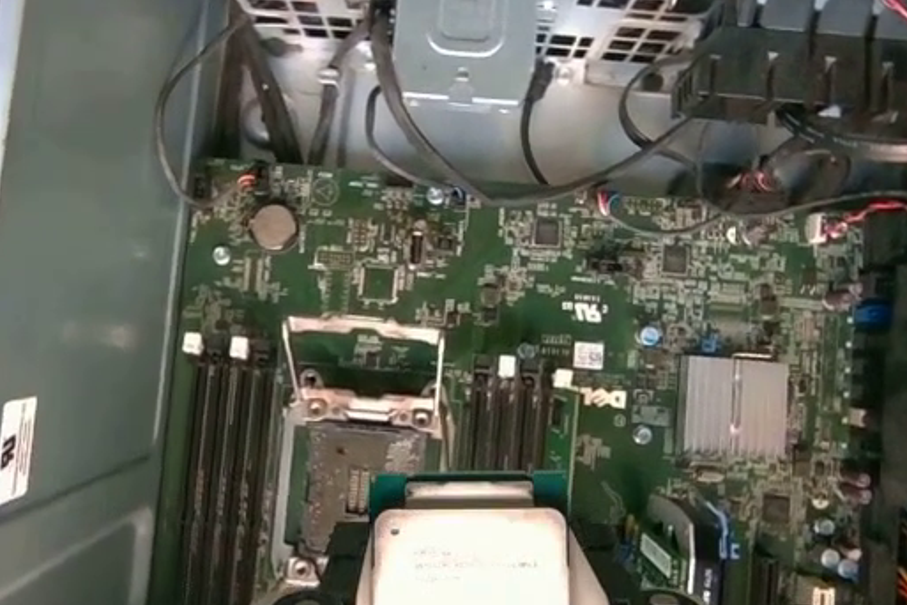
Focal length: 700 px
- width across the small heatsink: 2 inches
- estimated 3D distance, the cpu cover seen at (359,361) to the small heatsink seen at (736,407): 6 inches
